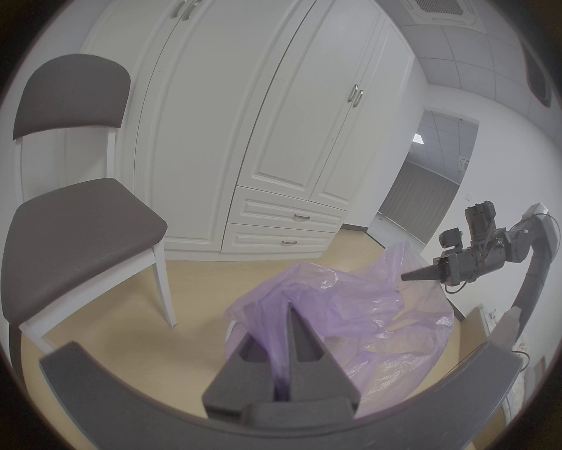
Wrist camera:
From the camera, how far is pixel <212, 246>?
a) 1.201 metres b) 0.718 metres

b

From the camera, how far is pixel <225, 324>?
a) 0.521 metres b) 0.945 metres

a

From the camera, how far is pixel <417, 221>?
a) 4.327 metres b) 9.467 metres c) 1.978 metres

a

